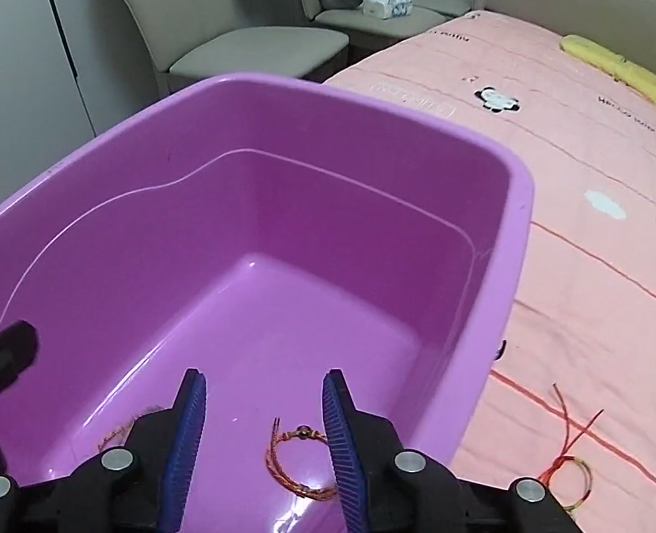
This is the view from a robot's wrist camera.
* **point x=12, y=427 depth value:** 0.208 m.
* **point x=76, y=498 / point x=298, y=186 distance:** 0.296 m.
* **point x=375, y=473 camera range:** 0.078 m.
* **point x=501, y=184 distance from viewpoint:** 0.219 m.
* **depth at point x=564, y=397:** 0.310 m.
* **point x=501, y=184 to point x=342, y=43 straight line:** 0.939 m.
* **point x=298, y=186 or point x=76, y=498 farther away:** Point x=298, y=186.
